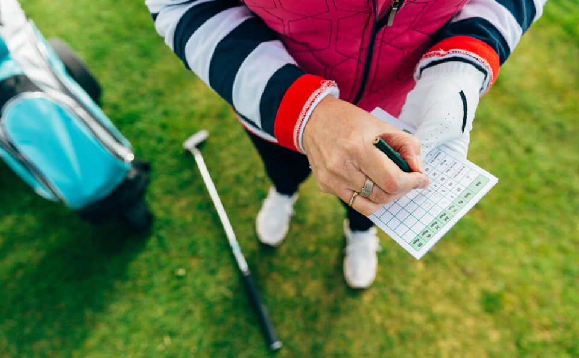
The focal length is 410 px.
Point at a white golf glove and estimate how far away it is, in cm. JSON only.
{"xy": [443, 106], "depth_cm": 64.2}
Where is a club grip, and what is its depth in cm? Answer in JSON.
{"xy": [262, 313], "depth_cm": 108.8}
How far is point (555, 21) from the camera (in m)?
1.48
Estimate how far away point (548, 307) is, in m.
1.11
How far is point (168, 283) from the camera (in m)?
1.15
